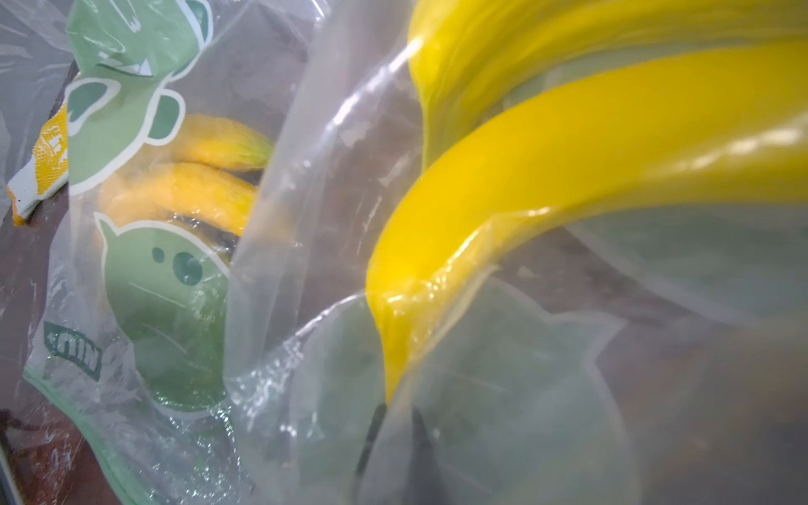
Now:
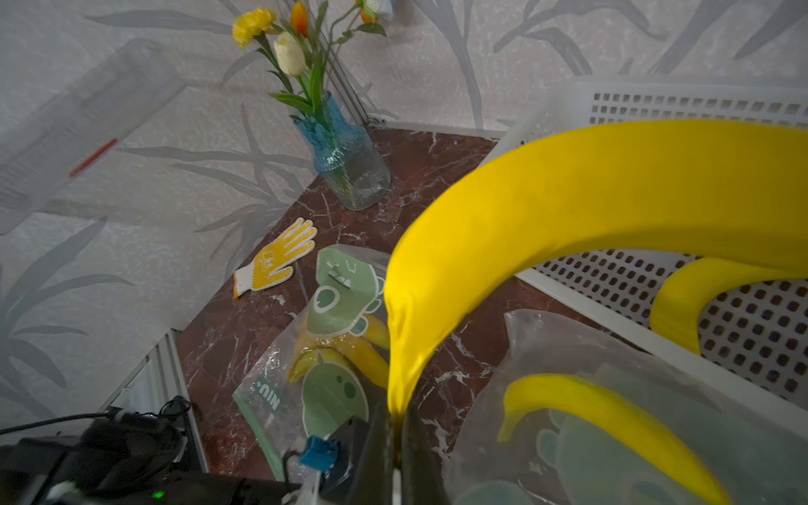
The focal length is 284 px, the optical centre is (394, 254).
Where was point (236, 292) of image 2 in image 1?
[17, 213]
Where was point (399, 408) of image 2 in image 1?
moved
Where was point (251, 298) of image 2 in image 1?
[45, 213]
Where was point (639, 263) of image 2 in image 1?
out of view
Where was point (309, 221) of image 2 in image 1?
hidden
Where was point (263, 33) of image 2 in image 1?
out of view
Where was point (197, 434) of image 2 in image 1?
[0, 458]
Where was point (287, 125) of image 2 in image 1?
out of view
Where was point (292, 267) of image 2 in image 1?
hidden
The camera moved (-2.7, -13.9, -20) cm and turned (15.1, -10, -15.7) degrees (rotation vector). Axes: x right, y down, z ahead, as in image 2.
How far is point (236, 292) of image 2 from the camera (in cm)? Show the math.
Same point in image 1: (17, 213)
Lens distortion: small
Without the rotation = (17, 213) rotated by (-15.1, 10, 15.7) degrees = (149, 214)
Parallax in x = 149 − 236 = -87 px
Pixels from centre = 149 − 394 = -245 px
Depth = (focal length × move right − pixels from centre × move ahead) / parallax = (284 × (-2.7) − (-245) × (-20)) / (-87) = (-766.8 − 4900) / (-87) = -5666.8 / (-87) = 65.1 cm
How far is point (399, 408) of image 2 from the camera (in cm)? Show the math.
Same point in image 1: it moved, so can't triangulate
Depth ≈ 8.7 cm
